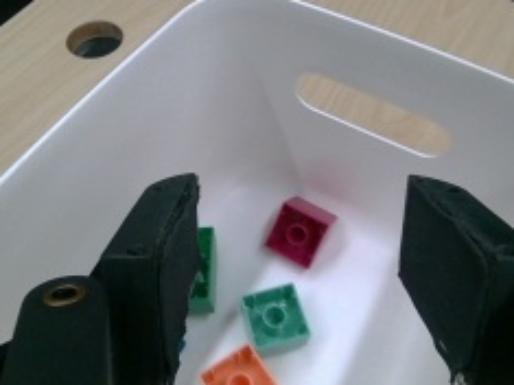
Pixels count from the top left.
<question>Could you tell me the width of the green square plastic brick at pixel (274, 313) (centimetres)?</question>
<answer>3.2 centimetres</answer>
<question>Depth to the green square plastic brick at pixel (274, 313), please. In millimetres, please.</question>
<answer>268 millimetres</answer>
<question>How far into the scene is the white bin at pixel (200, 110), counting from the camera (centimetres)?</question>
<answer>25.5 centimetres</answer>
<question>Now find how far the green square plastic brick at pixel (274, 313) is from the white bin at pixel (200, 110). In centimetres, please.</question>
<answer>12.0 centimetres</answer>
